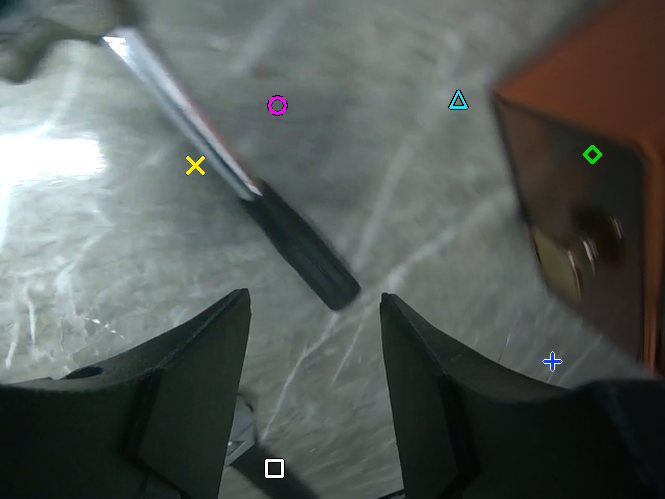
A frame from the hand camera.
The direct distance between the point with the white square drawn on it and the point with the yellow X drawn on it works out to 8.7 in.
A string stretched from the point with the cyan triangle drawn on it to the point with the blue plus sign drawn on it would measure 10.8 in.
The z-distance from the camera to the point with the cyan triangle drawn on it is 6.8 in.
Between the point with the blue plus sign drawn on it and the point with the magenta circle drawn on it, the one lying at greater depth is the point with the blue plus sign drawn on it.
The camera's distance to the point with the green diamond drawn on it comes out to 5.5 in.
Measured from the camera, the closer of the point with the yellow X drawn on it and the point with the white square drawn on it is the point with the yellow X drawn on it.
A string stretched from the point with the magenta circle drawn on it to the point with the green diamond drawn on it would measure 4.4 in.
